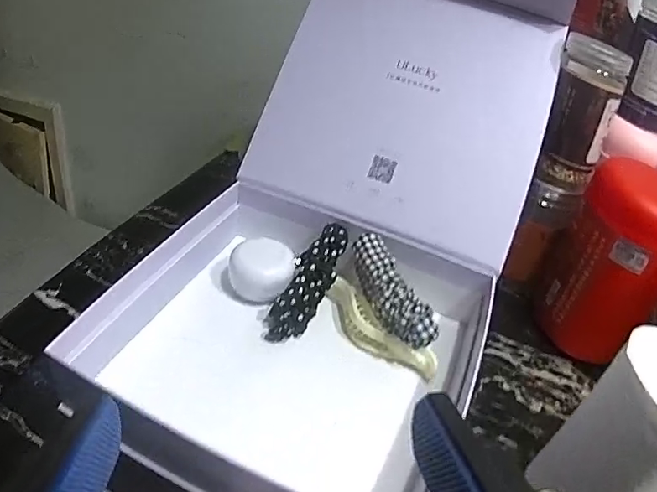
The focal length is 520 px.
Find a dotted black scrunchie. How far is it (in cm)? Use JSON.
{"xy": [304, 283], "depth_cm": 37.2}
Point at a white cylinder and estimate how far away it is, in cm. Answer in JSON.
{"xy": [635, 434], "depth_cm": 19.2}
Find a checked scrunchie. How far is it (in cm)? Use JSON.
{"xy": [396, 292], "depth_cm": 33.9}
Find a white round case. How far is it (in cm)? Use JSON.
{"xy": [262, 268], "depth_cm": 37.4}
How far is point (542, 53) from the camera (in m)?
0.350
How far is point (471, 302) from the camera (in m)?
0.376
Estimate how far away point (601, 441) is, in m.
0.215
